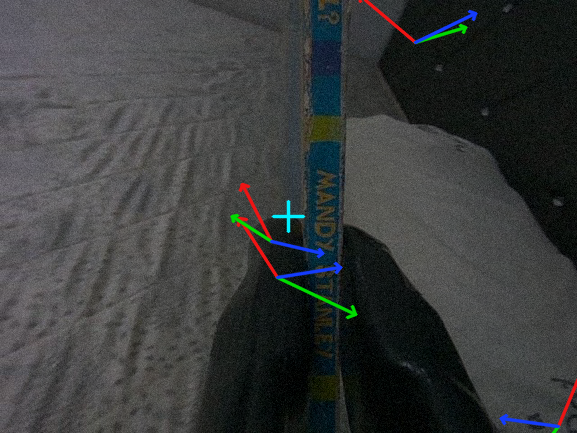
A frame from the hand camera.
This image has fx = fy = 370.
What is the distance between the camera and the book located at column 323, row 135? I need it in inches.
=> Roughly 2.9 in.
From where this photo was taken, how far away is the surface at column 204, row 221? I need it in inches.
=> The camera is 21.7 in from the surface at column 204, row 221.
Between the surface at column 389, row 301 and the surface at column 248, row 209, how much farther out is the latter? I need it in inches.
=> It's 21.3 in deeper.
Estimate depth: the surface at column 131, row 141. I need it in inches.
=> It's about 24.6 in away.
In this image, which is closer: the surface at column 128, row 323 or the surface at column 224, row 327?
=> I'd say the surface at column 224, row 327.
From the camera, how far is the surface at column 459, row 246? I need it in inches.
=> It's about 18.2 in away.
